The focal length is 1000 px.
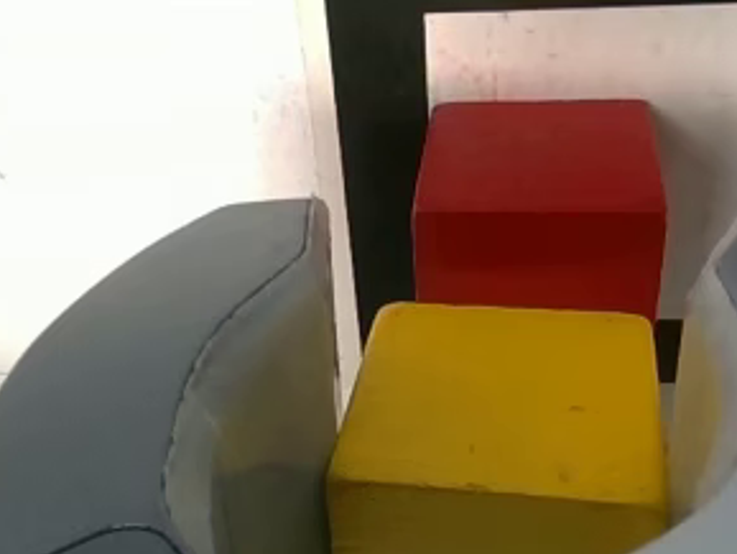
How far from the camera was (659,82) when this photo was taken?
0.184 m

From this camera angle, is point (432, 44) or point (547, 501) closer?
point (547, 501)

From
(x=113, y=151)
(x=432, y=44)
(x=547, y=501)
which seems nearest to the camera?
(x=547, y=501)

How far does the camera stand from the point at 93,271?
0.228m

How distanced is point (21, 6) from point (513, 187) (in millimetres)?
102

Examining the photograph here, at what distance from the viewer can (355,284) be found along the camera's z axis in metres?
0.220

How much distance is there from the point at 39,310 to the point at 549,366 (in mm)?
149

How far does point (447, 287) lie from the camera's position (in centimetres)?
16.8

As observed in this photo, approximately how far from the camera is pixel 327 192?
207mm

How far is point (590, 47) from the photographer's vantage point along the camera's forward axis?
18.2 centimetres

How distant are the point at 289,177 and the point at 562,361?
9.3 centimetres

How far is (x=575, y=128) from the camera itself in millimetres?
179

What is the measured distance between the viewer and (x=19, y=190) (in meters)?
0.216

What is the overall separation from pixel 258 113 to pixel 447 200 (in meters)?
0.053

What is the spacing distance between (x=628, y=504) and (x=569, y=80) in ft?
0.323

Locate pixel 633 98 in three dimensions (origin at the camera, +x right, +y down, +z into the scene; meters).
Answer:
(0.049, -0.033, 0.186)

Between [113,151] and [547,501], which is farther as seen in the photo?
[113,151]

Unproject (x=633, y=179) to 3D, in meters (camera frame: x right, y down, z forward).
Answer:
(0.043, -0.016, 0.163)

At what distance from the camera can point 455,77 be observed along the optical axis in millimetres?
189

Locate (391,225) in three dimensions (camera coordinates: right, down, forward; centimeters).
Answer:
(0.5, -1.1, 21.0)

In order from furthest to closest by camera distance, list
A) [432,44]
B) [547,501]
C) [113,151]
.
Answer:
[113,151]
[432,44]
[547,501]

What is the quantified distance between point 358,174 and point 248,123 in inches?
0.96
